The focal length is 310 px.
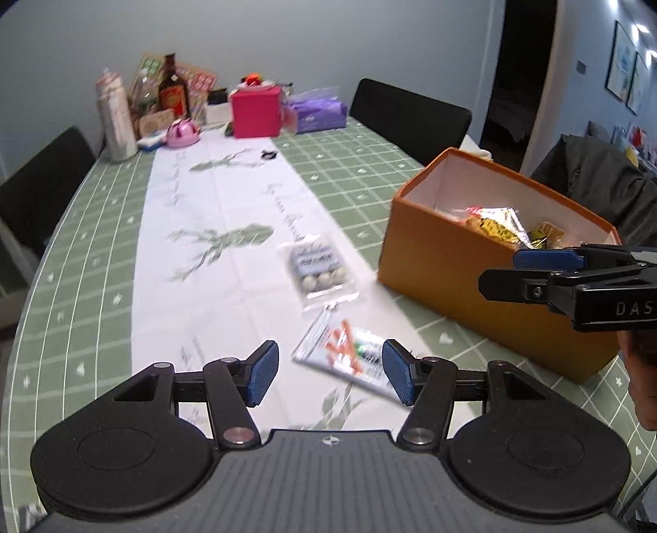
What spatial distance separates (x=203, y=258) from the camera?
14.75 inches

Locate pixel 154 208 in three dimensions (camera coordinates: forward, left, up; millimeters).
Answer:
(462, 307, 115)

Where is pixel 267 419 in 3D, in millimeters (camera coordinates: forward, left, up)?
(236, 53, -123)

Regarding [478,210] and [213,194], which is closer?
[478,210]

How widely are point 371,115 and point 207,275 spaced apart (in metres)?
0.73

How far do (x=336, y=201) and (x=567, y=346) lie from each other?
390mm

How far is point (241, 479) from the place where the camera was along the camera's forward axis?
1.80 inches

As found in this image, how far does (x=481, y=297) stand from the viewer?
281 mm

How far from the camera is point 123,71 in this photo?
2.031ft

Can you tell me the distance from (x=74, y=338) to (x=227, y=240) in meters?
0.25

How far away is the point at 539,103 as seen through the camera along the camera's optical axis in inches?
65.44

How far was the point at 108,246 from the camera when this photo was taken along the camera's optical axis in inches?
15.24

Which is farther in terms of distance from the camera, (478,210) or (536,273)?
(478,210)

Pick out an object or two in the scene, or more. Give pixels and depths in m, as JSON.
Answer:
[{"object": "green checked cloth", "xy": [82, 245], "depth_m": 0.388}, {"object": "pink box", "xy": [257, 111], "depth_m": 0.649}, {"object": "tall tumbler", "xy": [116, 118], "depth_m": 0.535}, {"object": "orange box", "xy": [447, 263], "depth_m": 0.283}, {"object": "purple tissue pack", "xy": [318, 112], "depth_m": 0.704}, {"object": "brown bottle", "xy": [172, 88], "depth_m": 0.707}]

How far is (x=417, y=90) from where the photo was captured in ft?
3.53

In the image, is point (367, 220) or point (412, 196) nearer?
point (412, 196)

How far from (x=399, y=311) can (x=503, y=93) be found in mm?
2775

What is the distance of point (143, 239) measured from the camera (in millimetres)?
402
